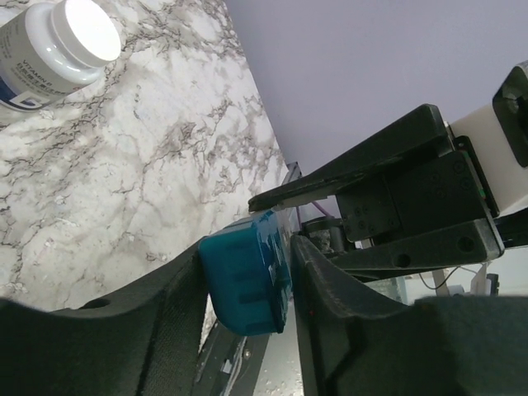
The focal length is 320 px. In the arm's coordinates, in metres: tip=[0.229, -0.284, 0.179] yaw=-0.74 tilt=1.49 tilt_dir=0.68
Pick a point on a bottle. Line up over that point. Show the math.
Bottle: pixel (58, 47)
Spot straight below the gripper: (31, 287)
Gap right in the picture ≈ -0.071 m (measured parallel to the ground, though from here the point appears right of the landing spot)
Gap up in the picture ≈ 0.115 m
Picture right, in the arm's axes = (cos(yaw), sin(yaw)) = (cos(-0.74), sin(-0.74)) = (0.738, -0.674)
Picture up, in the arm's axes = (-sin(yaw), cos(yaw)) = (0.674, 0.738)
Move = gap right · picture right + gap up · picture up = -0.071 · (0.738, -0.674) + 0.115 · (0.674, 0.738) = (0.025, 0.133) m
New position = tip + move = (0.229, -0.284) + (0.025, 0.133) = (0.254, -0.151) m
Distance to move = √(0.025² + 0.133²) = 0.135 m
Lined up already (within 0.02 m)? 0.135 ≥ 0.02, so no
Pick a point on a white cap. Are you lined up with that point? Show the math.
White cap: pixel (83, 26)
Spot straight below the gripper: (31, 287)
Gap right in the picture ≈ -0.069 m (measured parallel to the ground, though from here the point appears right of the landing spot)
Gap up in the picture ≈ 0.126 m
Picture right, in the arm's axes = (cos(yaw), sin(yaw)) = (cos(-0.74), sin(-0.74)) = (0.738, -0.674)
Picture up, in the arm's axes = (-sin(yaw), cos(yaw)) = (0.674, 0.738)
Move = gap right · picture right + gap up · picture up = -0.069 · (0.738, -0.674) + 0.126 · (0.674, 0.738) = (0.034, 0.139) m
New position = tip + move = (0.229, -0.284) + (0.034, 0.139) = (0.263, -0.145) m
Distance to move = √(0.034² + 0.139²) = 0.143 m
Lined up (within 0.02 m)? 0.143 ≥ 0.02, so no
